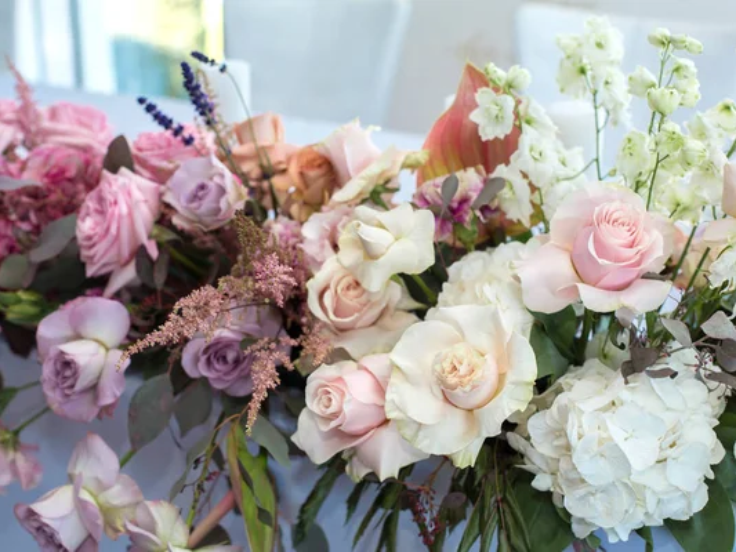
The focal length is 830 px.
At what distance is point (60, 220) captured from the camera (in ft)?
2.36

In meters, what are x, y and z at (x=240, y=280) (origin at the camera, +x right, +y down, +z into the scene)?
(-0.09, 0.00, 0.57)

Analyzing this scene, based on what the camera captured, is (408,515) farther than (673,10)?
No

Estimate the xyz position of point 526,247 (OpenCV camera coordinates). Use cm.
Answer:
(10, -2, 53)

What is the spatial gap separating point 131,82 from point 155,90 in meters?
0.10

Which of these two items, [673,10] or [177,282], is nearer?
[177,282]

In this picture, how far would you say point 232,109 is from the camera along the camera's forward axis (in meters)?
1.00

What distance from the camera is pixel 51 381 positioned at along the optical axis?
2.11 ft

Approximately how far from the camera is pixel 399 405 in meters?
0.47

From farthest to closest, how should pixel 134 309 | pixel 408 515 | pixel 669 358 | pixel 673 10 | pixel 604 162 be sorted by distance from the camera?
pixel 673 10, pixel 604 162, pixel 134 309, pixel 408 515, pixel 669 358

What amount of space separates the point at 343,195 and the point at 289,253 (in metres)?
0.06

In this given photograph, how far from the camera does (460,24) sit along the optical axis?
113 inches

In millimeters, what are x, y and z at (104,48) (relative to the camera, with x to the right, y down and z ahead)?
(-1027, -885, 3253)

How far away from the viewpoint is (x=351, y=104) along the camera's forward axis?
6.83 feet

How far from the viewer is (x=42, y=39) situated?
3166 millimetres

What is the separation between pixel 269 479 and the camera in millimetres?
618

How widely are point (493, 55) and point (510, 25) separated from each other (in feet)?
0.43

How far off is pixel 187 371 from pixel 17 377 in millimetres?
251

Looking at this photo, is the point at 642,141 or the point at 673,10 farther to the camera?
the point at 673,10

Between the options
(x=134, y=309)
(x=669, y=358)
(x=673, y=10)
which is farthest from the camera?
(x=673, y=10)

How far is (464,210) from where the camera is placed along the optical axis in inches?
24.0

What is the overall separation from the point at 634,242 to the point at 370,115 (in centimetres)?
169

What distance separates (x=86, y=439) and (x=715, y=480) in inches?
17.8
